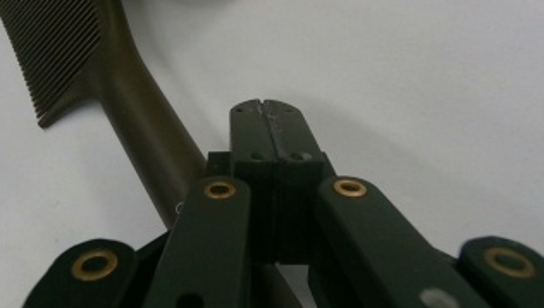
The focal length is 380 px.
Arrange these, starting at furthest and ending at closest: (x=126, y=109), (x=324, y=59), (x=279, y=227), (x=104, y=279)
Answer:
(x=324, y=59), (x=126, y=109), (x=279, y=227), (x=104, y=279)

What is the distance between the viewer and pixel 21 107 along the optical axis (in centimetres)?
13.0

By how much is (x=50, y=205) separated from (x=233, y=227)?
0.085m

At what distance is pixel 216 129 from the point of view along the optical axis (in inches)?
4.61

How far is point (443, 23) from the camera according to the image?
11.9 cm

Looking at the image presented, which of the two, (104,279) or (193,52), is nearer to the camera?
(104,279)

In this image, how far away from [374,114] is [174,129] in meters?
0.058

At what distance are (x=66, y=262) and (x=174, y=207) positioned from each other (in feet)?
0.115

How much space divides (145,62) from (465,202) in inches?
4.27

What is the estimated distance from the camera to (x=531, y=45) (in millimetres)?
113

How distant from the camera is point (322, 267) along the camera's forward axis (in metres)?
0.077

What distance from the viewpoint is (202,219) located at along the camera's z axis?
0.063 m

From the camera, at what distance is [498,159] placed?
0.340 feet

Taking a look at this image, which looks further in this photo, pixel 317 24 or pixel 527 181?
pixel 317 24

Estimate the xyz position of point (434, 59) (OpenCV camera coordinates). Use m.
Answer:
(0.048, -0.028, 0.115)

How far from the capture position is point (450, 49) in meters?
0.116

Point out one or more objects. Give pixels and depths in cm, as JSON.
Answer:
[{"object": "black plastic comb", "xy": [55, 30], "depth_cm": 13.3}]

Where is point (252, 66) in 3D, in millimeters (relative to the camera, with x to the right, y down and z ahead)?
(-7, -29, 123)
